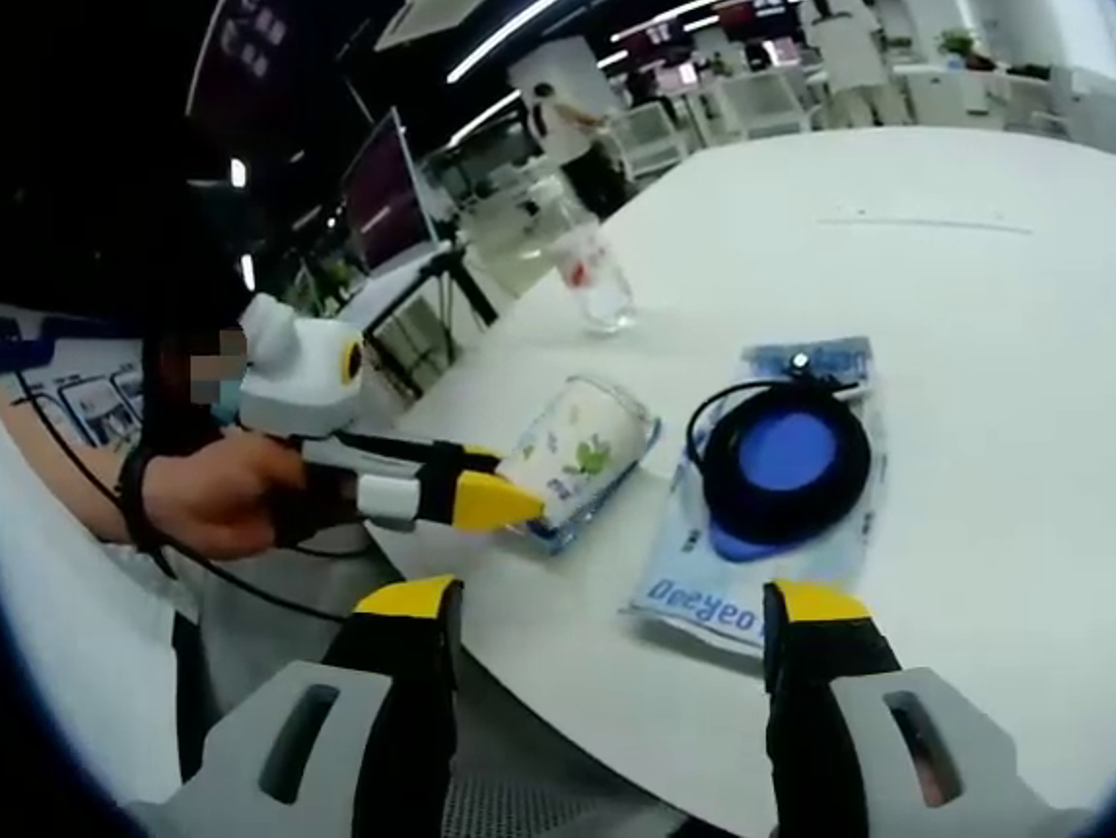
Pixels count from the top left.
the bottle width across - 5.7 cm
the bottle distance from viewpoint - 39.4 cm
